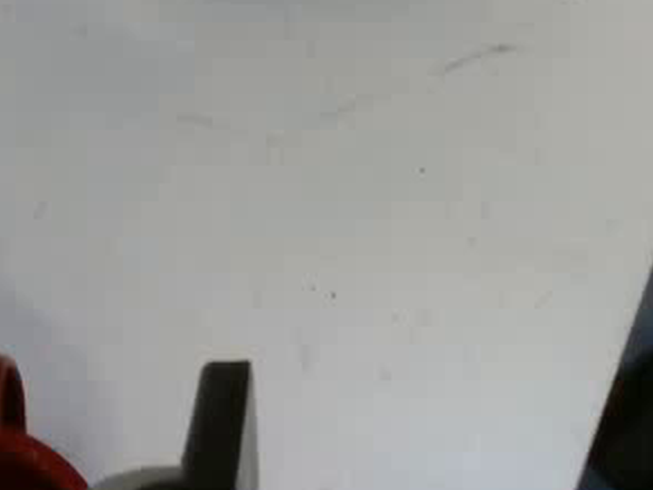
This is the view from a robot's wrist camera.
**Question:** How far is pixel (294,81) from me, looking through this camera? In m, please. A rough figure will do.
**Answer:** 0.54

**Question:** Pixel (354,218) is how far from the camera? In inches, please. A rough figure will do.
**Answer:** 21

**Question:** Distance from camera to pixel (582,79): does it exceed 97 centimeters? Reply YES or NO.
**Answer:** NO

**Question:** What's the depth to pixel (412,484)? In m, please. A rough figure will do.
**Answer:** 0.49

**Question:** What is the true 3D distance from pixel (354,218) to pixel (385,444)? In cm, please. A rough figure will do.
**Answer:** 9

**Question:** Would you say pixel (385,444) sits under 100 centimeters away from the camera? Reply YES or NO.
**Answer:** YES

